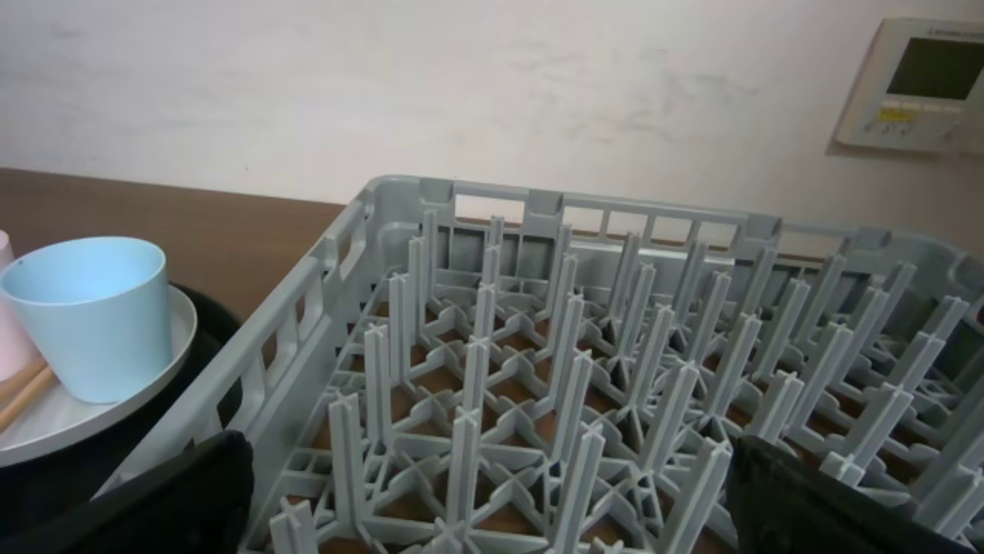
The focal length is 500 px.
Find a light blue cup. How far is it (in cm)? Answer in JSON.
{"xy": [85, 314], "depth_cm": 26.6}
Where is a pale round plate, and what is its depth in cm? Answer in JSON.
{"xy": [171, 353], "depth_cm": 32.9}
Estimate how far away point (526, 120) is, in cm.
56.7
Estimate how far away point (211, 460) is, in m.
0.082
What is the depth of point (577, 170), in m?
0.587
